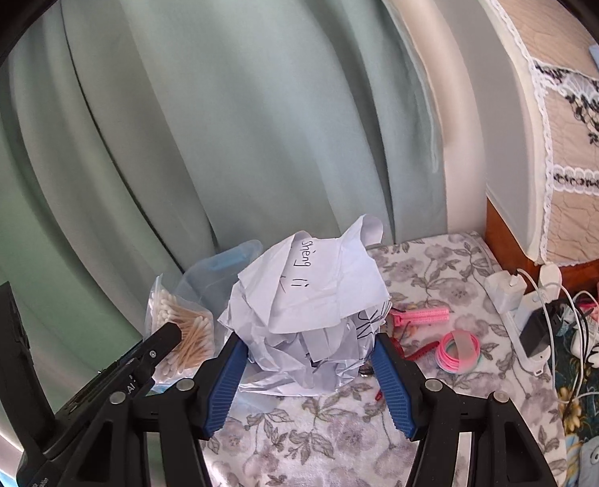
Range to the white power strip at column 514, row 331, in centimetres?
About 24.2 cm from the camera.
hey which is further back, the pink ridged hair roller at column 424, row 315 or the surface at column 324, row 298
The pink ridged hair roller at column 424, row 315 is the more distant one.
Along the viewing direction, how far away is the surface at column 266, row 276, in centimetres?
Maybe 10.8 cm.
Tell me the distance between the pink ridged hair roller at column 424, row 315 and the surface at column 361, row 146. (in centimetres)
I'd say 29.3 cm.
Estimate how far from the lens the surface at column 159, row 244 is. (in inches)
Its depth is about 18.8 in.
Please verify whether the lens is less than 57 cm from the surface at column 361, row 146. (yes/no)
yes
